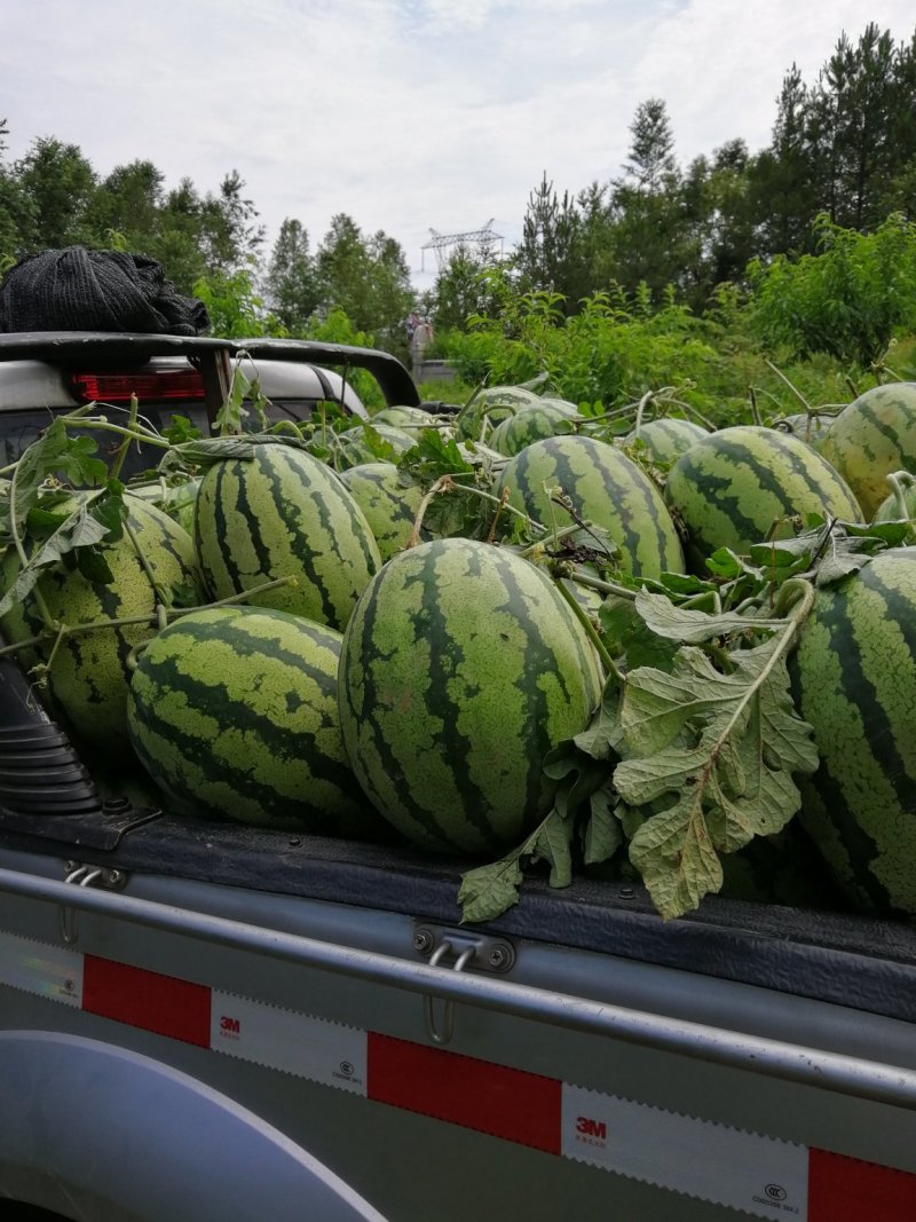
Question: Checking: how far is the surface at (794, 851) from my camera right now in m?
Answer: 1.3 m

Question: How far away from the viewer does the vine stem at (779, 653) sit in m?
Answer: 1.3 m

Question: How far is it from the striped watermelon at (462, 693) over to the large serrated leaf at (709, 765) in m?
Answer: 0.2 m

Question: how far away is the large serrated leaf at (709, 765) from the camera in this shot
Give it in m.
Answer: 1.2 m

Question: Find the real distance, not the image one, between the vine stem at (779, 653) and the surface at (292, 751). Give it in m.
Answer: 0.5 m

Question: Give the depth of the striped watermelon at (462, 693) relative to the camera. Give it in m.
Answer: 1.3 m

